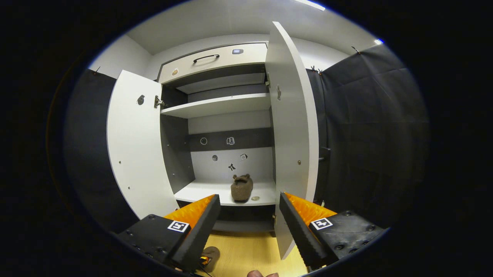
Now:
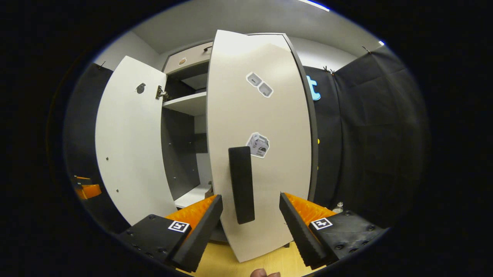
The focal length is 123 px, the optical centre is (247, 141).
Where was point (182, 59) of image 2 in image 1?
[175, 69]
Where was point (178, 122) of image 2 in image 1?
[173, 126]
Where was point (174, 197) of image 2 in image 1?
[173, 191]
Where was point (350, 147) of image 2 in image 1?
[335, 144]
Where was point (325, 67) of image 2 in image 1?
[313, 67]
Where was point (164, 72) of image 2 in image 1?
[159, 82]
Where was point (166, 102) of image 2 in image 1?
[163, 110]
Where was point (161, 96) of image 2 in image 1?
[159, 104]
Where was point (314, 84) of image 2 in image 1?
hidden
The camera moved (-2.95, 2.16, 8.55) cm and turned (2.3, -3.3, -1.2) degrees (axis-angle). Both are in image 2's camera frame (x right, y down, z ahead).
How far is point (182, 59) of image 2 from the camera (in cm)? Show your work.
In image 1: (175, 69)
Lens distortion: too large to triangulate
Estimated depth ~ 33.4 cm
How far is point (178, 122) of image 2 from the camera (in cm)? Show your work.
In image 1: (173, 126)
Lens distortion: too large to triangulate
Estimated depth ~ 48.7 cm
